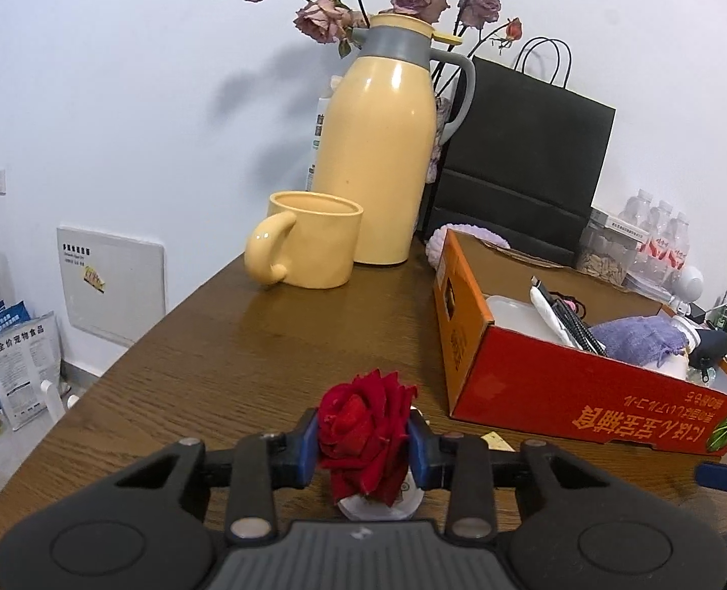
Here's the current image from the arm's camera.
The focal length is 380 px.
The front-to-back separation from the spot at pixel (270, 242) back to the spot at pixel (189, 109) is 366 millimeters.
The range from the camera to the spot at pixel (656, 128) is 541 millimeters.
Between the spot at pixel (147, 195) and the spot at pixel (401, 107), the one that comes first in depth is the spot at pixel (401, 107).
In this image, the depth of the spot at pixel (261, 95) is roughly 648 millimeters.
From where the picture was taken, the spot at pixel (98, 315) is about 897 millimeters away.
